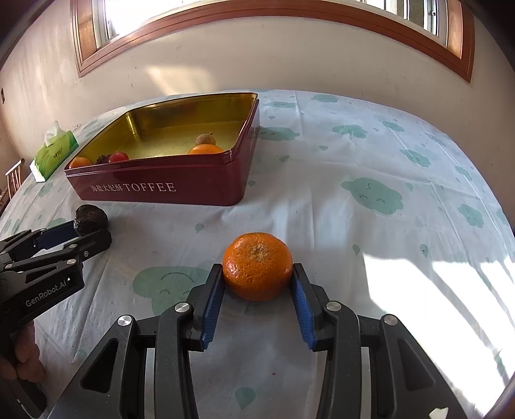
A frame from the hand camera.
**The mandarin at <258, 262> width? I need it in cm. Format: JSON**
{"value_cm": 3.8}

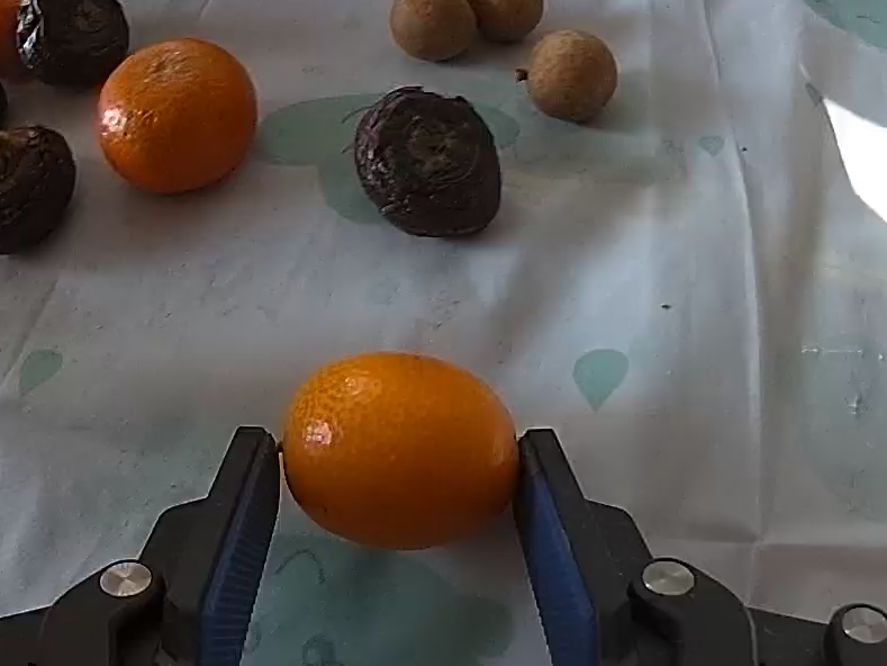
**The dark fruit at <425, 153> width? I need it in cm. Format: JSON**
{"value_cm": 3.2}

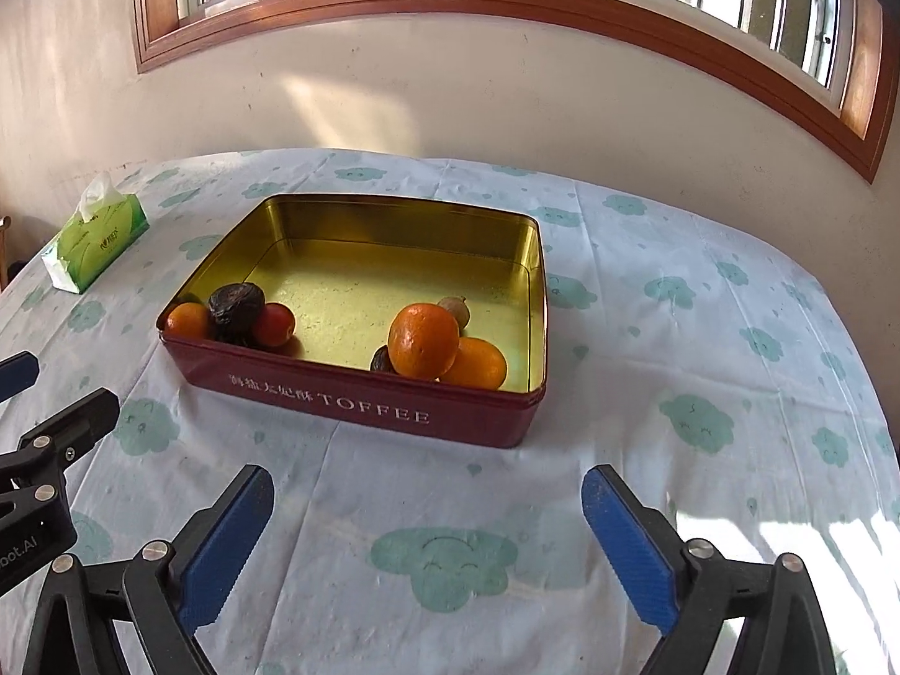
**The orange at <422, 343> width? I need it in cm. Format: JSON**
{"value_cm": 3.6}

